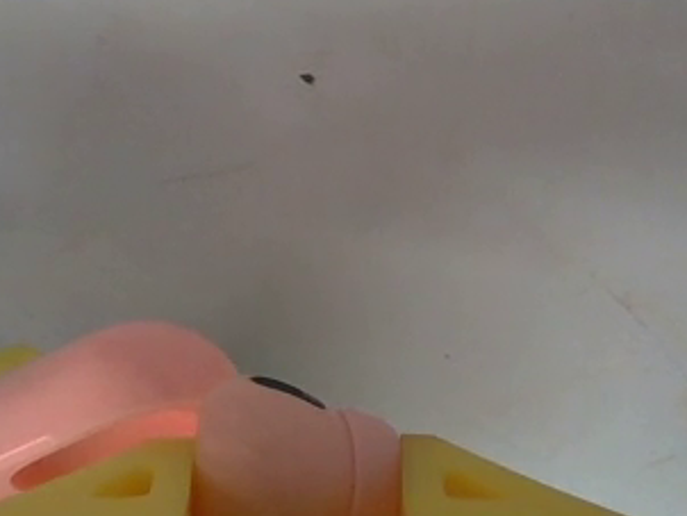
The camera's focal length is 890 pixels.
Query: Give me the range from the camera to point (594,483).
a. 0.176 meters
b. 0.108 meters
c. 0.287 meters
d. 0.468 meters
Result: a. 0.176 meters
Query: What is the distance between the camera and point (283,155)?
a. 0.207 meters
b. 0.295 meters
Result: a. 0.207 meters
Query: Work out how far point (285,235) is from point (278,176).
a. 0.025 meters
b. 0.014 meters
Result: b. 0.014 meters
Query: What distance is point (278,176) from the camera at?
a. 0.207 meters
b. 0.391 meters
Result: a. 0.207 meters
Query: the depth at point (208,214)?
a. 0.219 meters
b. 0.052 meters
c. 0.449 meters
d. 0.107 meters
Result: a. 0.219 meters
Query: Does point (285,235) sit beyond the 0.5 meters mark from the camera?
a. No
b. Yes
Result: a. No
Query: what is distance between point (208,214) and point (283,155)
a. 0.013 meters
b. 0.006 meters
c. 0.027 meters
d. 0.003 meters
Result: c. 0.027 meters
Query: Distance of point (230,201) from the lens?
a. 0.131 meters
b. 0.215 meters
c. 0.048 meters
d. 0.080 meters
Result: b. 0.215 meters
